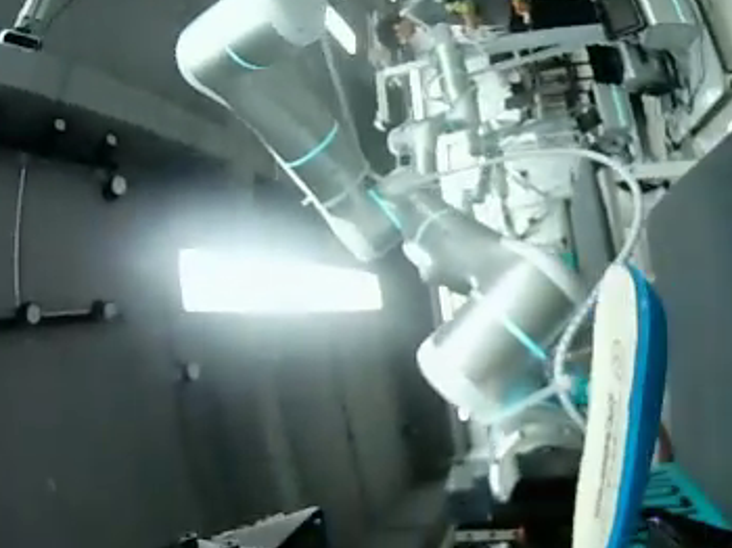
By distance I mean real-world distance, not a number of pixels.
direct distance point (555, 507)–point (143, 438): 2.91 m
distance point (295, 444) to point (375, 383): 1.60 m
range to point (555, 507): 0.23 m
